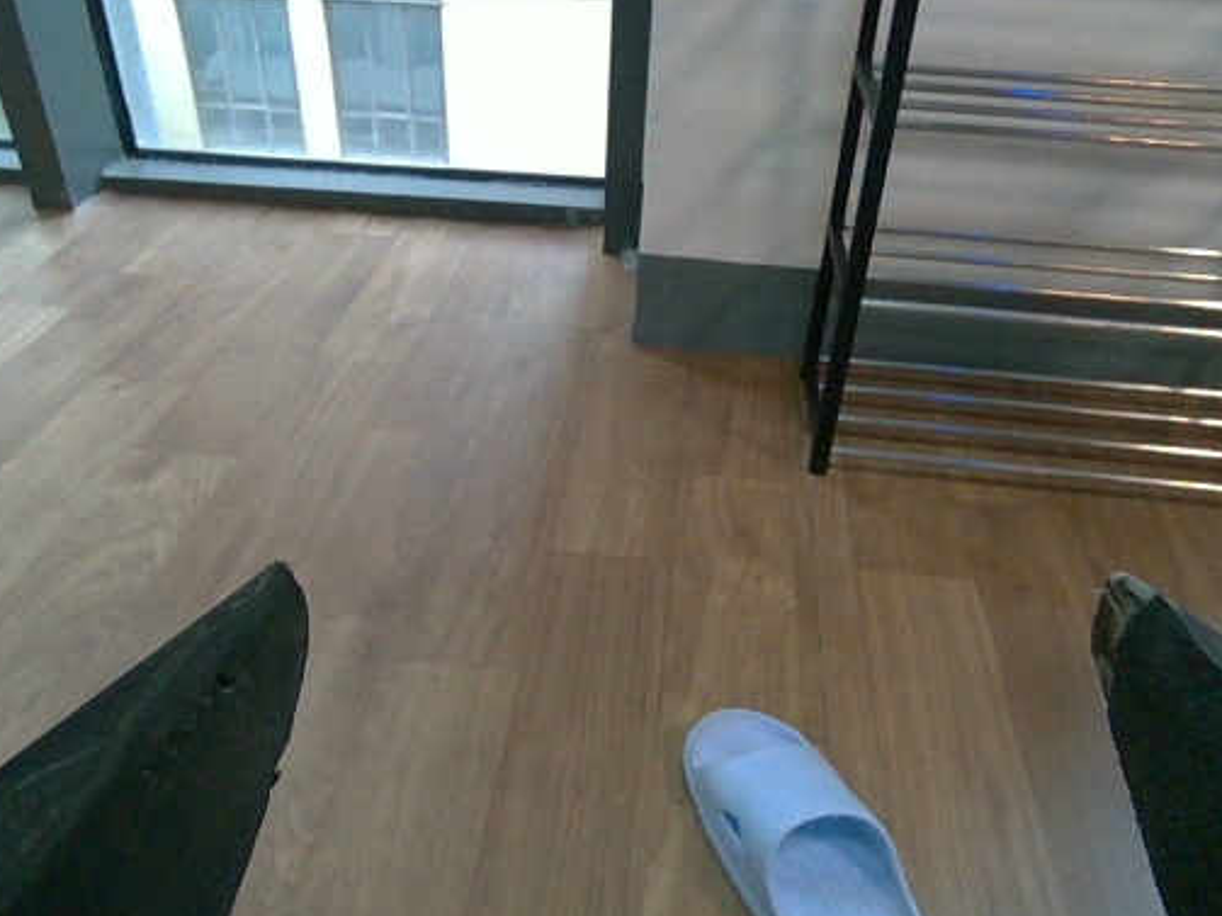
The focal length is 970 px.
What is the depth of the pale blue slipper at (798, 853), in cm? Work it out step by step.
Physical span: about 8.6 cm
Edge pixels: (740, 888), (870, 812)
Apparent span = sqrt((870 - 740)^2 + (888 - 812)^2) = 151 px
Distance = focal length * physical span / apparent span = 970 * 8.6 / 151 = 55.2 cm
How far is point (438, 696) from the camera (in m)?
0.701
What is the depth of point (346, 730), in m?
0.676
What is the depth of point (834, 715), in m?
0.685
